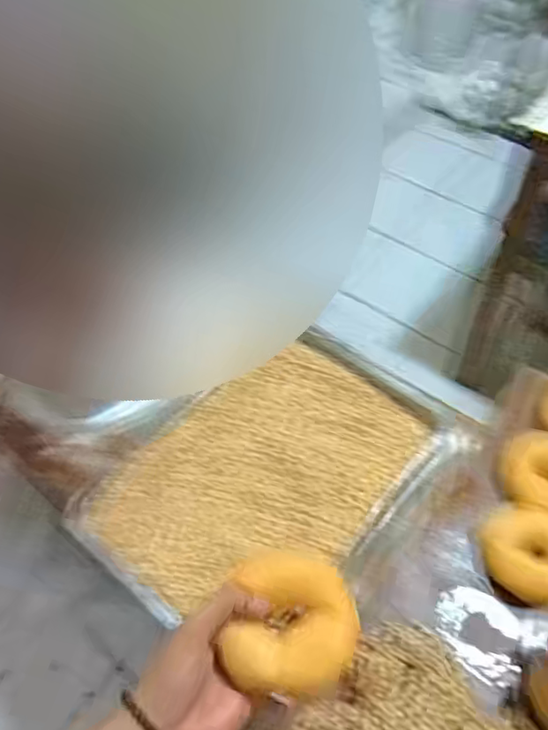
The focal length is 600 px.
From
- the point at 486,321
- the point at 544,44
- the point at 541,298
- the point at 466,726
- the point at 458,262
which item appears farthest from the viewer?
the point at 544,44

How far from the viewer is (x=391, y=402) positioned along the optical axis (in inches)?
29.42

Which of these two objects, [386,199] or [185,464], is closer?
[185,464]

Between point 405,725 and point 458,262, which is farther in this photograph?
point 458,262

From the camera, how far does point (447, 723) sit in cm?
53.2

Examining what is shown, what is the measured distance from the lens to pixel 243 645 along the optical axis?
1.366 ft

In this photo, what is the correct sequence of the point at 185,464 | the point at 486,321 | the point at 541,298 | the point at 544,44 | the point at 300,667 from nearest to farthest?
the point at 300,667
the point at 185,464
the point at 541,298
the point at 486,321
the point at 544,44

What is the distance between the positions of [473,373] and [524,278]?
0.371 meters

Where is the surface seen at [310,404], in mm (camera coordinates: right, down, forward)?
(46, 50, 761)

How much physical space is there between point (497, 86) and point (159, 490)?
2.479 m

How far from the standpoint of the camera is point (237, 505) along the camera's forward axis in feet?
2.260

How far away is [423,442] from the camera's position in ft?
2.337

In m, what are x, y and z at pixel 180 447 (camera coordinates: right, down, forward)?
(-0.114, 0.101, 0.731)

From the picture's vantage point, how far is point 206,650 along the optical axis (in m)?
0.416

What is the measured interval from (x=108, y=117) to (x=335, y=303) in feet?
3.057

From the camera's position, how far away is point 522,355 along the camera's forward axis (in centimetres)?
159.1

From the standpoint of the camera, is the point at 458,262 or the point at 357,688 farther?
the point at 458,262

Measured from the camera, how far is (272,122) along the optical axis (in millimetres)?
2212

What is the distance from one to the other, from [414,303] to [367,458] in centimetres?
153.2

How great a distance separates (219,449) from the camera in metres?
0.733

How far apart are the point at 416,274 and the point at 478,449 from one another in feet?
4.989

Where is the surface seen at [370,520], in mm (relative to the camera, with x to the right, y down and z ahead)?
(104, 168, 651)

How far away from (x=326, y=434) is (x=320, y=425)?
0.047ft
